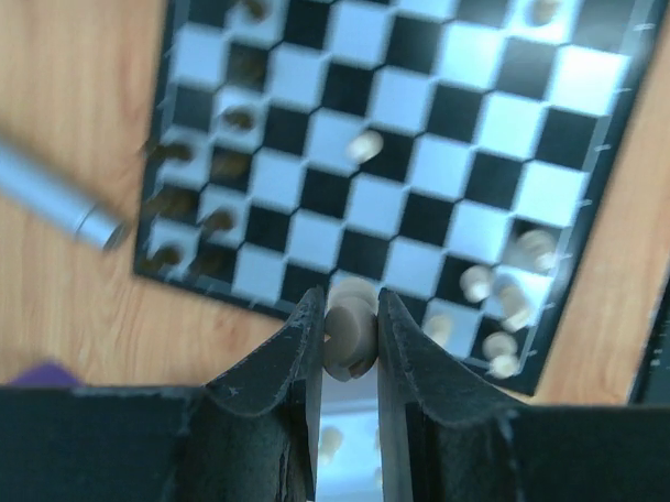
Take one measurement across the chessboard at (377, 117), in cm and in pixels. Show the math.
Physical span ≈ 27.7 cm
Edges: (162, 52), (604, 186)
Apparent span = √((604 − 162)² + (186 − 52)²) = 462 px
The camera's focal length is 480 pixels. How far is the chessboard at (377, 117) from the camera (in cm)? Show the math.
Depth = focal length × physical span ÷ apparent span = 480 × 27.7 ÷ 462 = 28.8 cm
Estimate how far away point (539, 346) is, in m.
0.29
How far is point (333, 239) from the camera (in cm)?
30.0
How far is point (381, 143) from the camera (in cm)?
28.2
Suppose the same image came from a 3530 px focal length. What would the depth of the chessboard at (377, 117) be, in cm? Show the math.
Depth = focal length × physical span ÷ apparent span = 3530 × 27.7 ÷ 462 = 211.6 cm
